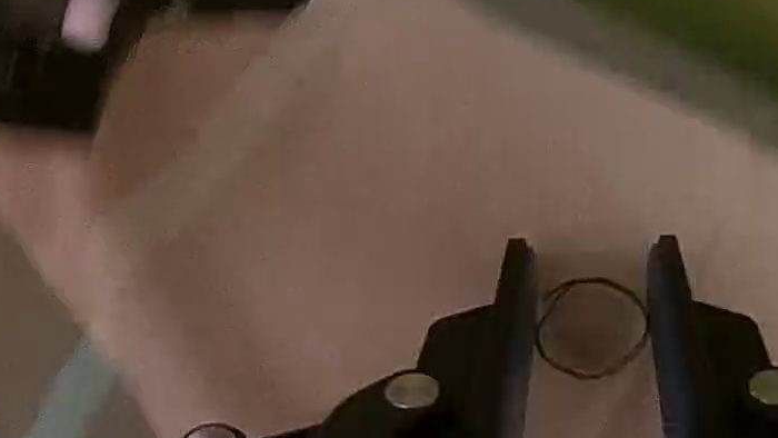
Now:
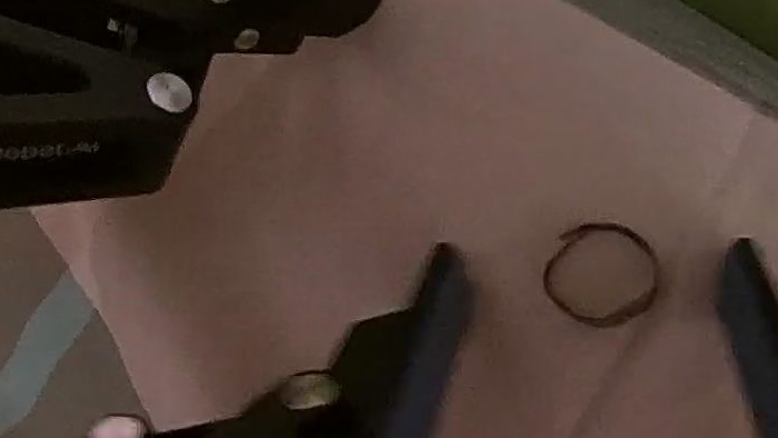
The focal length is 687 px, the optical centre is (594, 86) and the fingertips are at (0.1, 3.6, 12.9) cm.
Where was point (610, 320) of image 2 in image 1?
[606, 370]
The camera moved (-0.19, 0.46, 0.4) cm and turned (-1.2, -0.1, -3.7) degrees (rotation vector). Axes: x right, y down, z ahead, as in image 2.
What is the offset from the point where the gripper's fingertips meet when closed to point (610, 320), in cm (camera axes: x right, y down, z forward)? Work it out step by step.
Match in image 1: (606, 370)
Lens distortion: too large to triangulate
Depth ≈ 12.0 cm
Right of the camera ≈ 0.3 cm
Down from the camera ≈ 4.3 cm
Offset = (right, down, depth) - fingertips = (0.3, 4.3, 12.0) - (0.1, 3.6, 12.9) = (0.2, 0.7, -0.9) cm
Between the fingers? yes
